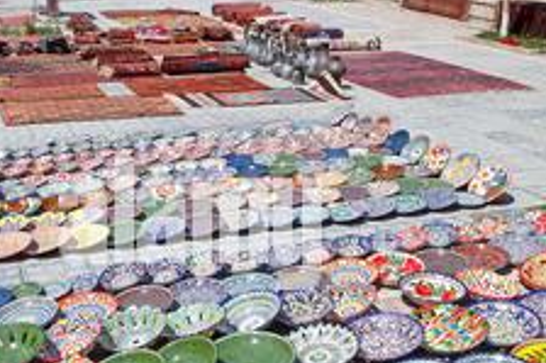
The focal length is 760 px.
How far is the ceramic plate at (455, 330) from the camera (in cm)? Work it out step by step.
Edge pixels: (421, 330), (488, 330)
Physical size ~ 38.8 cm
Apparent size = 488 - 421 = 67 px
Distance = focal length * physical size / apparent size = 760 * 38.8 / 67 = 440.1 cm
